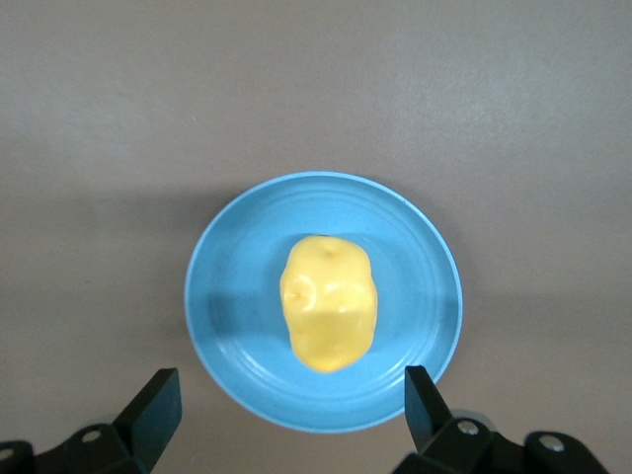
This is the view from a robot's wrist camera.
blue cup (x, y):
No blue cup in this image
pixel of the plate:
(228, 286)
